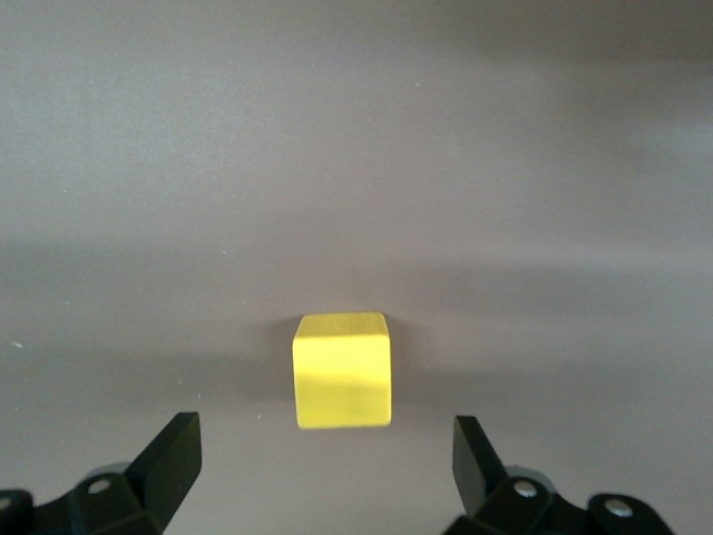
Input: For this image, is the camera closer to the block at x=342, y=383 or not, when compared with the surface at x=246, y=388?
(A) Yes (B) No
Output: (A) Yes
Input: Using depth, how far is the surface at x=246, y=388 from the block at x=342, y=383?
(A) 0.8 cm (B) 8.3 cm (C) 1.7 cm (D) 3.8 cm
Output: (B) 8.3 cm
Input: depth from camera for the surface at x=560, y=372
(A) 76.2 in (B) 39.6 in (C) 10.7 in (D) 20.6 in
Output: (C) 10.7 in
